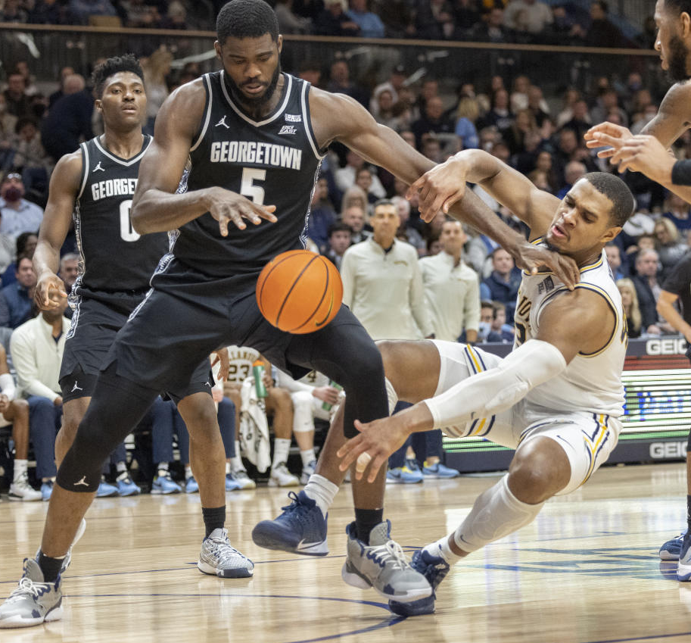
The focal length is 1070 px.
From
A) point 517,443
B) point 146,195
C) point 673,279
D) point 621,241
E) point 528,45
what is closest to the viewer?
point 146,195

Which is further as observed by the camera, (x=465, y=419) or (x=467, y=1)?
(x=467, y=1)

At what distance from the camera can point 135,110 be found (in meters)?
5.62

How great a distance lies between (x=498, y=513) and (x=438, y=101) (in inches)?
474

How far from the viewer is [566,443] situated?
414 cm

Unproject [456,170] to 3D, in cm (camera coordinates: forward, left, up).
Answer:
(415, -43, 58)

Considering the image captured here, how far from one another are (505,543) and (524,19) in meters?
13.7

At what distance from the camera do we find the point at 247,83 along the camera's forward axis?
3974 millimetres

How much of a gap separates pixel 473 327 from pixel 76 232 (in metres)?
6.02

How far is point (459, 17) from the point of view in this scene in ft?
57.6

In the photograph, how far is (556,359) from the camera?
402cm

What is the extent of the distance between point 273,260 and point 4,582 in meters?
2.27

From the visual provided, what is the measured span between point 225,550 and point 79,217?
189 cm

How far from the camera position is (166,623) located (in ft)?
13.0

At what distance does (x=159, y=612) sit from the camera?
4.22 meters

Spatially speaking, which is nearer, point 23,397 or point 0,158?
point 23,397

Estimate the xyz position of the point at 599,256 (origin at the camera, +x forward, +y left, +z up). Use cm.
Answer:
(450, -106, 27)

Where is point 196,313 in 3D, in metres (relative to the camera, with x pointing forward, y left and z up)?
(3.99, 0.56, 0.03)

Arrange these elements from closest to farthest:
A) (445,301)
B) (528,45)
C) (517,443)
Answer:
1. (517,443)
2. (445,301)
3. (528,45)

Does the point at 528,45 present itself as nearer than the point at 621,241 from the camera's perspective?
No

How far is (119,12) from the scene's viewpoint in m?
14.9

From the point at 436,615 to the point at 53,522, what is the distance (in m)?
1.48

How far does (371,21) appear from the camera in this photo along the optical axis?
16.7 m
